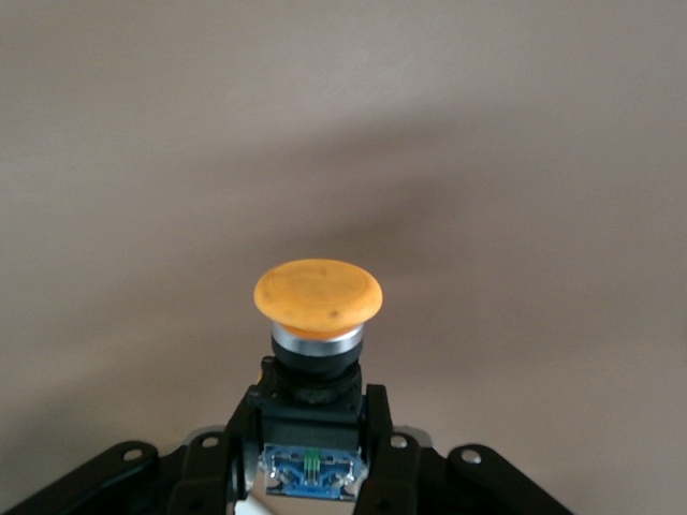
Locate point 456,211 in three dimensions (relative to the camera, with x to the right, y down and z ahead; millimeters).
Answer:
(106, -45, 398)

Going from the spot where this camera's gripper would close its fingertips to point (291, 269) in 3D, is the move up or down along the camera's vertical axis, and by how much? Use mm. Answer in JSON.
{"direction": "up", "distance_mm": 56}

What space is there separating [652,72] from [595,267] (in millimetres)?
178

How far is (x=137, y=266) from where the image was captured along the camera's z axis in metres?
0.43

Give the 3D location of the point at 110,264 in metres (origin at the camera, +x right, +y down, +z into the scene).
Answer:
(-0.248, 0.006, 0.433)

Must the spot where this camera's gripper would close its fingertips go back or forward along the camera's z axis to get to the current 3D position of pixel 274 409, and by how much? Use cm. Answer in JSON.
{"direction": "back", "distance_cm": 3.2}

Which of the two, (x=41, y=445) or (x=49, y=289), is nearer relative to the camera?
(x=49, y=289)

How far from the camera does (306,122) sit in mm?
375

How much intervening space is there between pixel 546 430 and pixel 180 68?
54.5 centimetres

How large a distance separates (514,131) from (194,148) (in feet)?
0.96

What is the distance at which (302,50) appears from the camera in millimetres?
354

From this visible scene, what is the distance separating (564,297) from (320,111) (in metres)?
0.31

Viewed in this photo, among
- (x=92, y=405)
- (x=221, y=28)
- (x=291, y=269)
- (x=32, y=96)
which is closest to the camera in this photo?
(x=291, y=269)

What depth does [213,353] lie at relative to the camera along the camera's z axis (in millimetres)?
467

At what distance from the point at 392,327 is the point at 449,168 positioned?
0.17 metres

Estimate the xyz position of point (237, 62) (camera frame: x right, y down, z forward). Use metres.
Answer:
(-0.094, -0.171, 0.360)

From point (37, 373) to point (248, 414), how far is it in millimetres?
496

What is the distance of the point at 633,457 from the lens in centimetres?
49.3

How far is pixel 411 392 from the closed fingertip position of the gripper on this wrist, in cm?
33.4

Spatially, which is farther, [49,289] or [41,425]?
[41,425]

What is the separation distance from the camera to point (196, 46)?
356 mm

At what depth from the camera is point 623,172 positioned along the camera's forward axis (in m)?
0.38

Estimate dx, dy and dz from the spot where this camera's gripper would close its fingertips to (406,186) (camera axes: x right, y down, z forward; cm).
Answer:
(6.7, -12.8, 22.7)

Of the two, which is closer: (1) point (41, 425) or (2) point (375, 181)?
(2) point (375, 181)

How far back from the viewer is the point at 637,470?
50.0 cm

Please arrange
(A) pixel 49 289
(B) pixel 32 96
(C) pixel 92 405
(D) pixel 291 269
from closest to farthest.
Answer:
(D) pixel 291 269 < (B) pixel 32 96 < (A) pixel 49 289 < (C) pixel 92 405

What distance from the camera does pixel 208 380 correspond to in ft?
1.57
